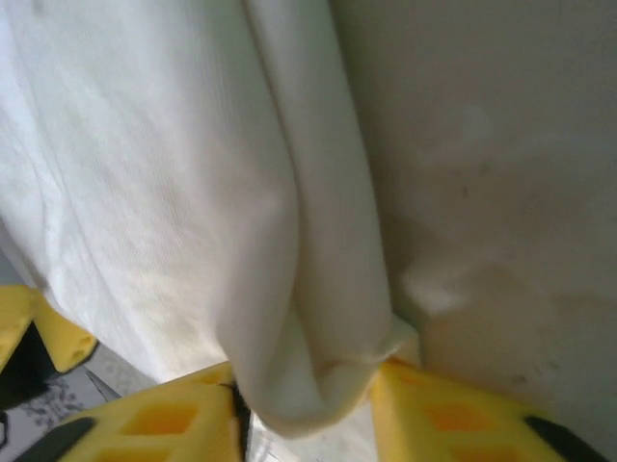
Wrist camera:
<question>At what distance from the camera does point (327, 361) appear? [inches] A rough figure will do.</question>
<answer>3</answer>
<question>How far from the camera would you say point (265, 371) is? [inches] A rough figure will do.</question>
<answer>3</answer>
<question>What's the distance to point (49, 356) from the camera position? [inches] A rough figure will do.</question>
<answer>9</answer>
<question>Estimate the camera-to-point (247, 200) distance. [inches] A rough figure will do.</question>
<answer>3</answer>
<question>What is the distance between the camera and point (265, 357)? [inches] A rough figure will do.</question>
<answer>3</answer>
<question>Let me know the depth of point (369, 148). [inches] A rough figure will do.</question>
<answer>3</answer>
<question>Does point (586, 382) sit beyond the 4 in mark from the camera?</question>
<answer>No</answer>
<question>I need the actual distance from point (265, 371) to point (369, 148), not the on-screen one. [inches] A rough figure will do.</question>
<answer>2</answer>
